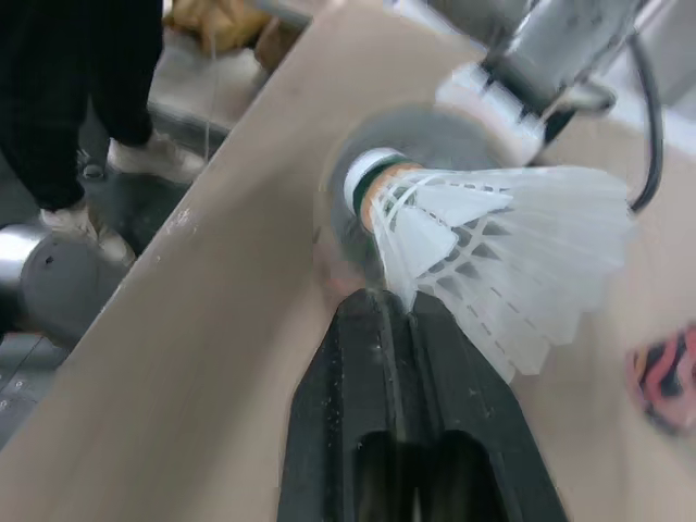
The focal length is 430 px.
<question>Find the distance between the surface at [75, 420] and the camera. [centimeters]</question>
<answer>18 centimetres</answer>
<question>In this picture, how far from the camera is the surface at [204, 489]? [centimeters]</question>
<answer>18 centimetres</answer>
<question>Could you estimate how far the surface at [104, 387] is from the camera? [centimeters]</question>
<answer>19 centimetres</answer>
<question>Measure how far the surface at [51, 269] and the surface at [204, 489] are from each other. [centimeters]</question>
<answer>25 centimetres</answer>
